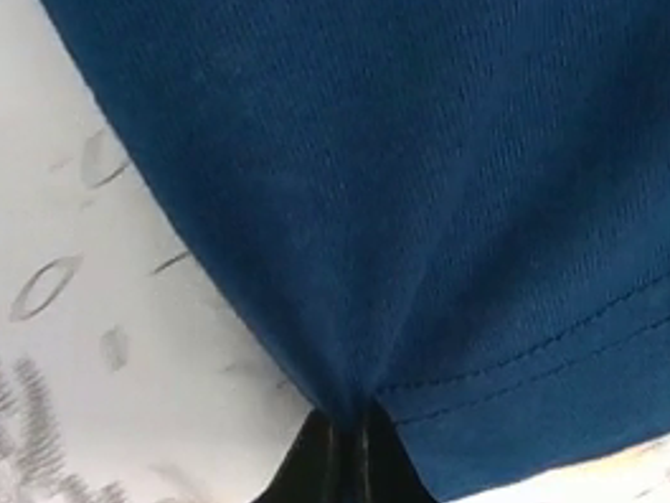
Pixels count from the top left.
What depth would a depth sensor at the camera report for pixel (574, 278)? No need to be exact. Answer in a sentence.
The camera is 5 in from pixel (574, 278).
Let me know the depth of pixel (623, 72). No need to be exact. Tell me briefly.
5 in from the camera.
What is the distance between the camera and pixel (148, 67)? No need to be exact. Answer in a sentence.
The depth is 5 in.
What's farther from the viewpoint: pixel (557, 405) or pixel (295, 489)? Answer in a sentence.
Pixel (557, 405) is deeper.
